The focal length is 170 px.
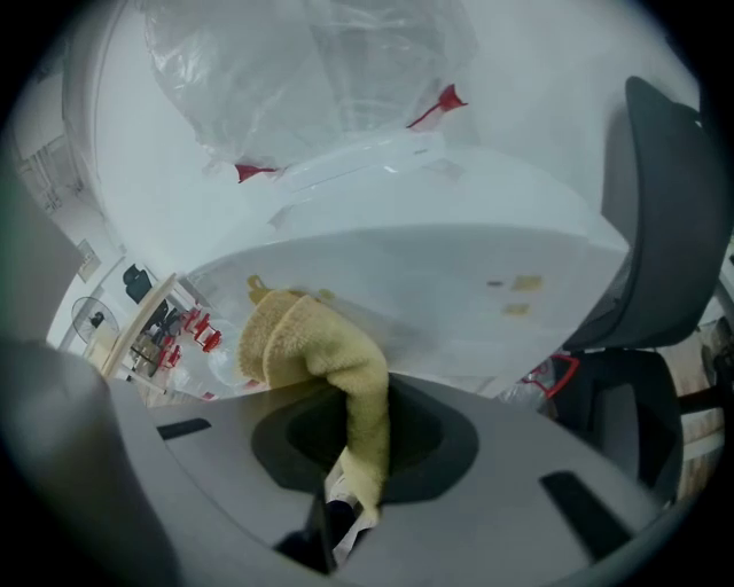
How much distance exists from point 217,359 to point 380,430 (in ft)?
2.873

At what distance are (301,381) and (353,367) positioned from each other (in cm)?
3.2

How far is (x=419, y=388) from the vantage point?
0.081 meters

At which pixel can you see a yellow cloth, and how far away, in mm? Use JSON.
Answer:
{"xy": [309, 344], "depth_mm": 83}

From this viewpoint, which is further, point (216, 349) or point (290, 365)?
point (216, 349)

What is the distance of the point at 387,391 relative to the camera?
8.8 centimetres

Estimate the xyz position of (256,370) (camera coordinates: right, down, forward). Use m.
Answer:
(-0.067, 0.047, 0.086)

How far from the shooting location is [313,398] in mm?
71

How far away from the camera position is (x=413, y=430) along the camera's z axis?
0.228 feet

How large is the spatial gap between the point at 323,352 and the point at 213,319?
1.092 m

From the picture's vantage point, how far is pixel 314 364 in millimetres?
85

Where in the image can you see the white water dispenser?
(459, 251)

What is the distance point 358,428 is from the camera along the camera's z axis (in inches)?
3.27

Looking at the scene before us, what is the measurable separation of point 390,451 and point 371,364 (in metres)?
0.064

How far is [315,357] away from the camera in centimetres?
8.5

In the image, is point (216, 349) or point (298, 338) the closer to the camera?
point (298, 338)

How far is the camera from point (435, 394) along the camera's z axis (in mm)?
74

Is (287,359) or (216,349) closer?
(287,359)

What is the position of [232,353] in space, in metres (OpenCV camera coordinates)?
(-0.605, 0.275, 0.620)
